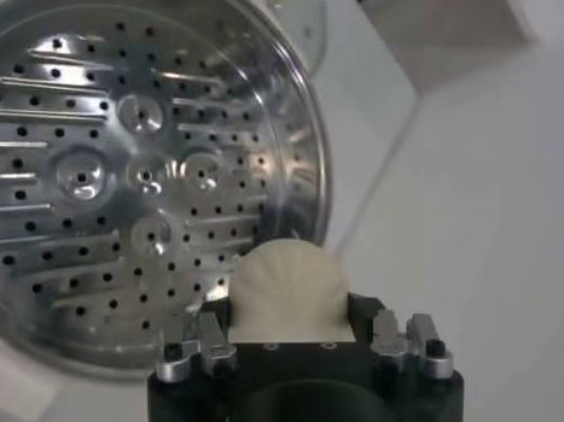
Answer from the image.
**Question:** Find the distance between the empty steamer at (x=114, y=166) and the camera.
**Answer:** roughly 12.6 in

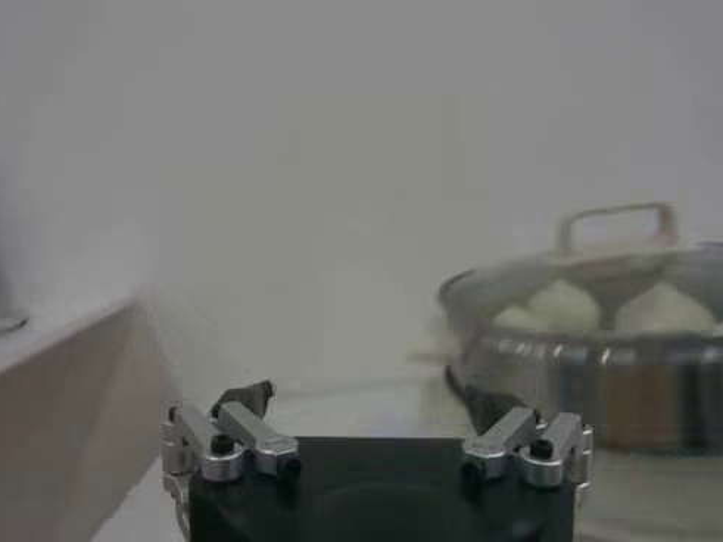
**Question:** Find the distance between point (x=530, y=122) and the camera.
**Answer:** roughly 27.3 in

